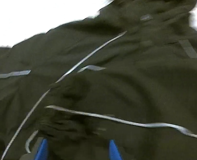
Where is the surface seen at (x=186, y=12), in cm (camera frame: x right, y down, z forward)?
(20.5, -16.3, 27.5)

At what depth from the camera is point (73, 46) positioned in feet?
0.910

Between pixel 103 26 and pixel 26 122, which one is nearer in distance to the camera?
pixel 26 122

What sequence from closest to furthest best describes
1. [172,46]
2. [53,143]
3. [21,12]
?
[53,143]
[172,46]
[21,12]

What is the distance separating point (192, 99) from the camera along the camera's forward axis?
19.3 centimetres

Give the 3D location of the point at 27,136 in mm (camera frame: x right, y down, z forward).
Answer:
(-108, 84, 195)

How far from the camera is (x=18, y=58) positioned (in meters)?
0.286

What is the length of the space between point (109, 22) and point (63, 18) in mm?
173

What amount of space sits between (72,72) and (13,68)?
0.134 meters

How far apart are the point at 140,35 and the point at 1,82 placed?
28.8cm

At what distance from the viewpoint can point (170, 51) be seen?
0.791 feet

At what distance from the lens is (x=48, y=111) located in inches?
8.41

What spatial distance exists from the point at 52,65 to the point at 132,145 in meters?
0.188

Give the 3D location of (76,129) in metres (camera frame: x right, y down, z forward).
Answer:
(-0.031, 0.068, 0.197)

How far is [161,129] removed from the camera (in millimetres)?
180

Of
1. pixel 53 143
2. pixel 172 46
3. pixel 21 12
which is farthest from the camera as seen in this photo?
pixel 21 12

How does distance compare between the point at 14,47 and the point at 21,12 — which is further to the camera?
the point at 21,12

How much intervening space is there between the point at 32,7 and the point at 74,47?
39.2 cm

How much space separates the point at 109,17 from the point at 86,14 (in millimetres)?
113

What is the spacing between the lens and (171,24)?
0.871 feet

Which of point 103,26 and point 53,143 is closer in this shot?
point 53,143

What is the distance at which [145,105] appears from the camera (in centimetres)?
20.1

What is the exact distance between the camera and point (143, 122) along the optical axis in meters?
0.189
